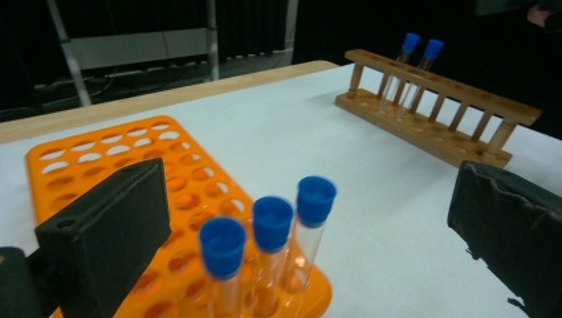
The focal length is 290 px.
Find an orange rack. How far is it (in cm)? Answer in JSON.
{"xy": [70, 162], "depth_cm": 23.0}
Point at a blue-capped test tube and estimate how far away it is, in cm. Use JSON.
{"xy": [412, 37], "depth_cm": 36.0}
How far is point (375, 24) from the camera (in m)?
1.144
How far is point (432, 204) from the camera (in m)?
0.296
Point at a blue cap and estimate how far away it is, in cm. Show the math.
Pixel: (222, 233)
Opposite edges: (222, 217), (222, 278)
Apparent size = 278 - 217 = 61 px
Real size ≈ 2.1 cm
Depth = focal length · real size / apparent size = 290 · 2.1 / 61 = 10.0 cm
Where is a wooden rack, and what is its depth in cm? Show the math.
Pixel: (457, 147)
Opposite edges: (350, 88), (506, 140)
Apparent size = √((506 - 350)² + (140 - 88)²) = 164 px
Real size ≈ 21.4 cm
Depth = focal length · real size / apparent size = 290 · 21.4 / 164 = 37.8 cm
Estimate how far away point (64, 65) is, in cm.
176.5
